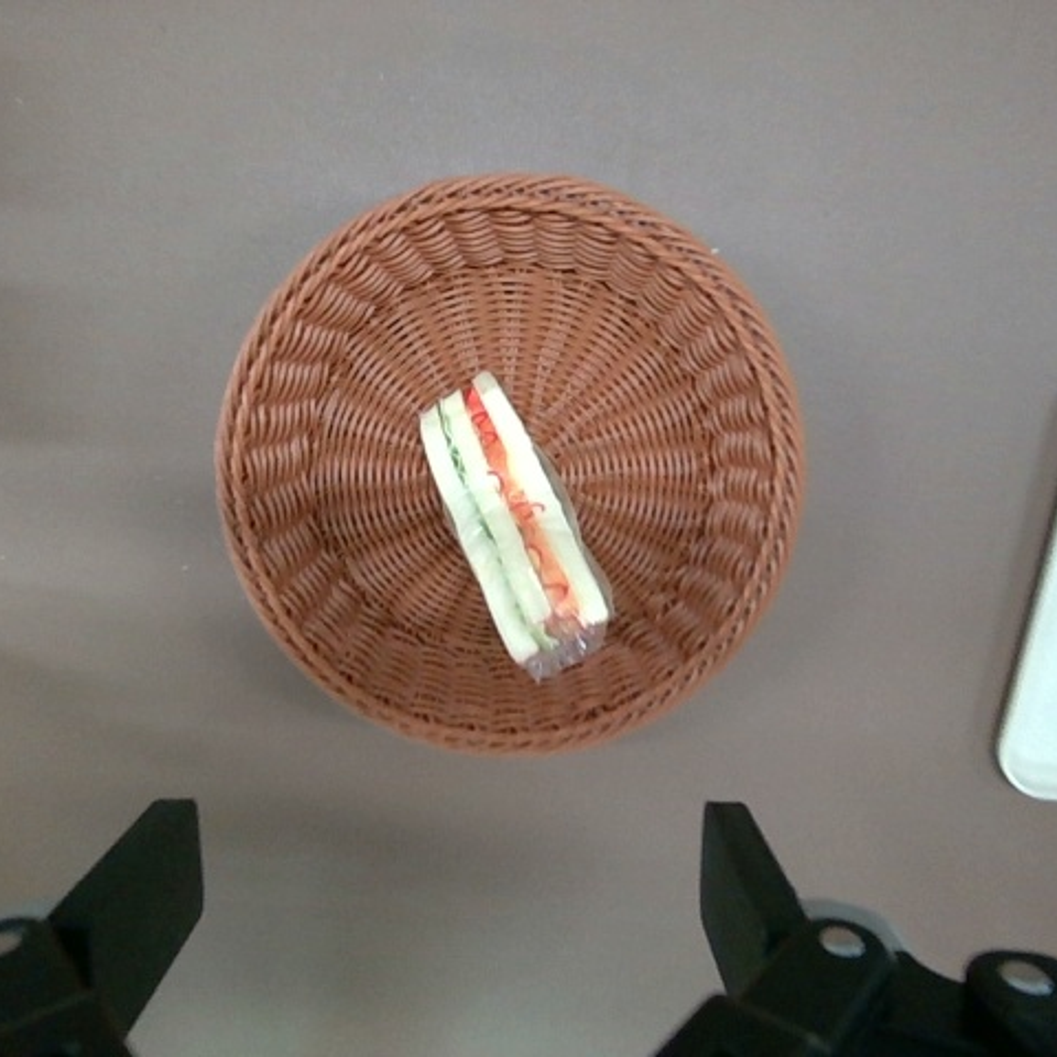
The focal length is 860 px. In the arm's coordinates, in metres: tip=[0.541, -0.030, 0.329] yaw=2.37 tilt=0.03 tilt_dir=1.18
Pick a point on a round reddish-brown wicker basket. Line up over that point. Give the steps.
Round reddish-brown wicker basket: pixel (692, 331)
Spot straight below the gripper: (485, 557)
Offset right in the picture ≈ 0.105 m
Offset up in the picture ≈ 0.102 m
Picture right, in the arm's axes = (cos(yaw), sin(yaw)) = (cos(2.37), sin(2.37)) = (-0.717, 0.697)
Picture up, in the arm's axes = (-sin(yaw), cos(yaw)) = (-0.697, -0.717)
Move = offset right × picture right + offset up × picture up = 0.105 × (-0.717, 0.697) + 0.102 × (-0.697, -0.717) = (-0.146, 0.000) m
Goal = tip + move = (0.541, -0.030) + (-0.146, 0.000) = (0.395, -0.030) m
Distance to move = √((-0.146)² + 0.000²) = 0.146 m
Lined up already (within 0.02 m)? 0.146 ≥ 0.02, so no
